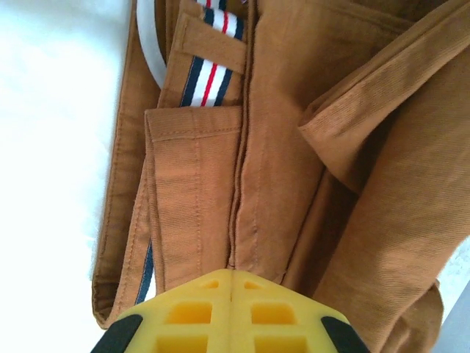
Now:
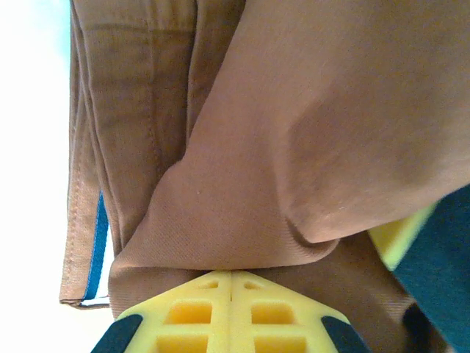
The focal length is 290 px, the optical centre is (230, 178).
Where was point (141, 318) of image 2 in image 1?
on the gripper
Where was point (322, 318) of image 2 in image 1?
on the gripper
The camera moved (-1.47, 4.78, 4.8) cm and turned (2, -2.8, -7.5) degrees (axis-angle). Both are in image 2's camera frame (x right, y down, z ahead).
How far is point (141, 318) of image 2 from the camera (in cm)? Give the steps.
In image 1: it moves with the camera, so can't triangulate
Depth ≈ 6.4 cm
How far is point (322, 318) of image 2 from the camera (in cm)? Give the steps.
In image 1: it moves with the camera, so can't triangulate
Depth ≈ 6.4 cm
